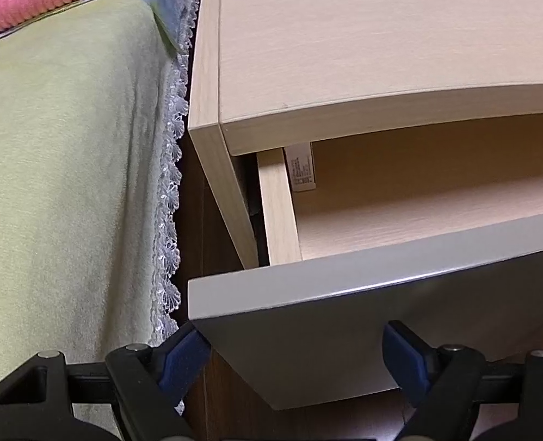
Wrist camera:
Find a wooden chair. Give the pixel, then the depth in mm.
No wooden chair in view
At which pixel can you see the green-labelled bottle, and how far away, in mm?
Not in view
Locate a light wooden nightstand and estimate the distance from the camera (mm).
406,24, 228 mm
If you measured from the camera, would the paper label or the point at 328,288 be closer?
The point at 328,288
